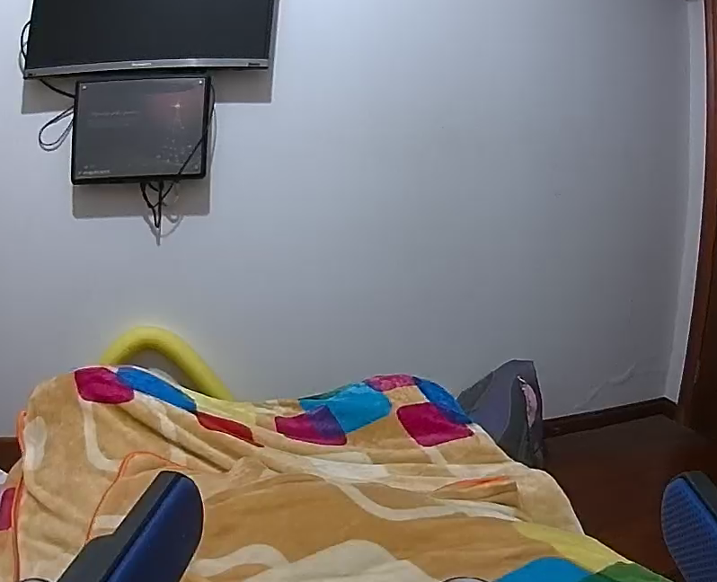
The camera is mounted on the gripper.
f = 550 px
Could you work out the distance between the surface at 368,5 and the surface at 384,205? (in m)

I'd say 0.63 m.

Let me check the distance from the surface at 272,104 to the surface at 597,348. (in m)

Straight line: 1.47 m.

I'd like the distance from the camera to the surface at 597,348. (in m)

About 1.99 m from the camera.

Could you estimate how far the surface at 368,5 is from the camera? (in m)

Estimated at 1.54 m.

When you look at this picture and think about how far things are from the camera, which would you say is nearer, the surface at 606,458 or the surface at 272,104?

The surface at 272,104 is nearer the lens.

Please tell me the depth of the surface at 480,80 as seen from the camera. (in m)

It's roughly 1.67 m from the lens.

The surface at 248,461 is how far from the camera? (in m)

0.69 m, roughly.

